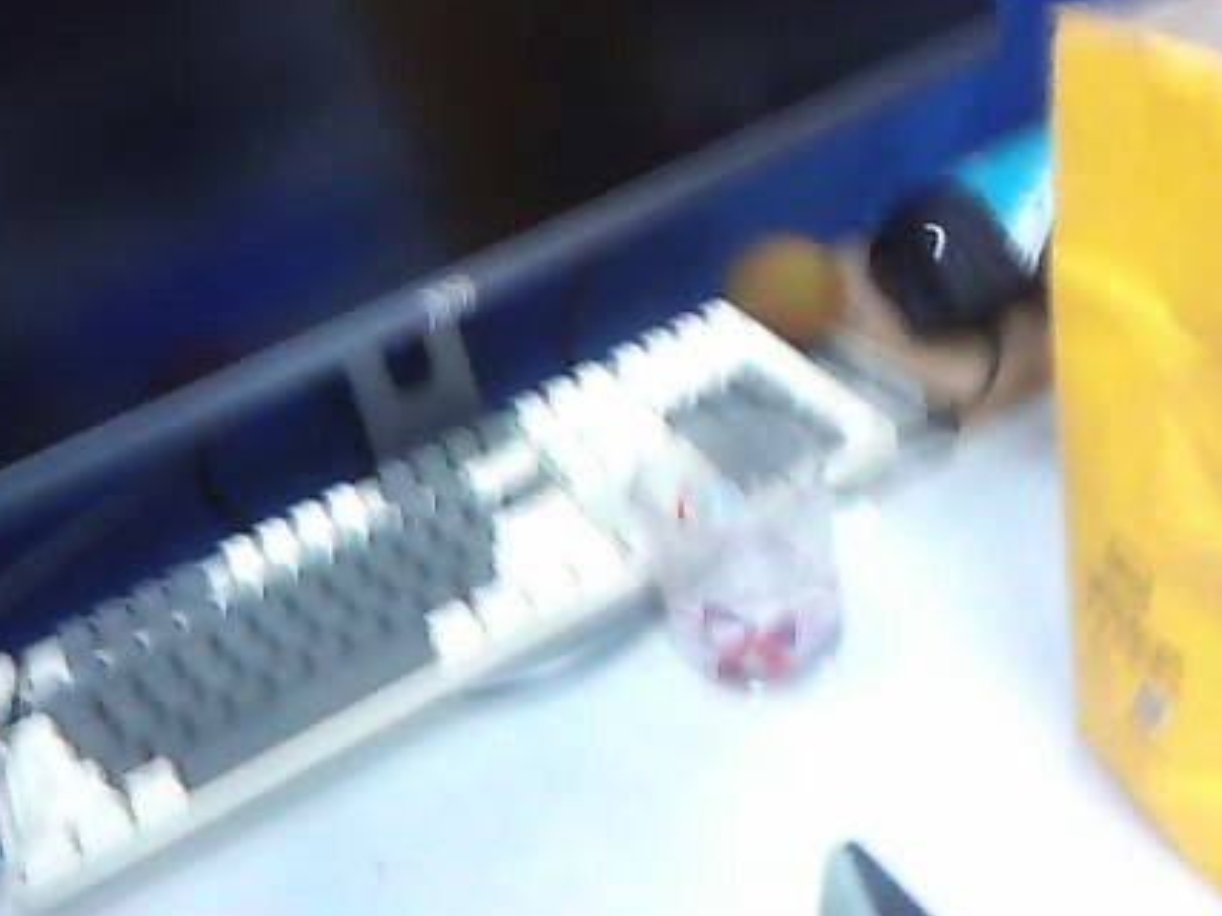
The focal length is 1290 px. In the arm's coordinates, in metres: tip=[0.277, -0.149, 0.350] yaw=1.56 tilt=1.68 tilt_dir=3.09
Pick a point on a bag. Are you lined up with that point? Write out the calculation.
Bag: pixel (1197, 510)
Going straight down, the gripper lands: below the picture
Offset right in the picture ≈ 0.167 m
Offset up in the picture ≈ 0.238 m
Picture right, in the arm's axes = (cos(yaw), sin(yaw)) = (cos(1.56), sin(1.56)) = (0.011, 1.000)
Picture up, in the arm's axes = (-sin(yaw), cos(yaw)) = (-1.000, 0.011)
Move = offset right × picture right + offset up × picture up = 0.167 × (0.011, 1.000) + 0.238 × (-1.000, 0.011) = (-0.236, 0.170) m
New position = tip + move = (0.277, -0.149) + (-0.236, 0.170) = (0.041, 0.021) m
Length of the move = √((-0.236)² + 0.170²) = 0.291 m
Lined up (within 0.02 m)? 0.291 ≥ 0.02, so no
